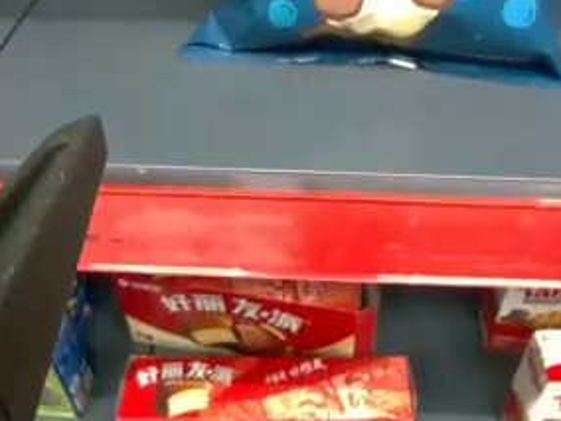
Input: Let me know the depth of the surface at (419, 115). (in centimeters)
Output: Along the camera's viewing axis, the surface at (419, 115) is 27.9 cm out.
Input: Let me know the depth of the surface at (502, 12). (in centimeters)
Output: Along the camera's viewing axis, the surface at (502, 12) is 26.4 cm out.
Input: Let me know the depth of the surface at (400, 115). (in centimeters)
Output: Along the camera's viewing axis, the surface at (400, 115) is 27.9 cm out.
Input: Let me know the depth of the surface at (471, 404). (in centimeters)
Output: Along the camera's viewing axis, the surface at (471, 404) is 57.3 cm out.
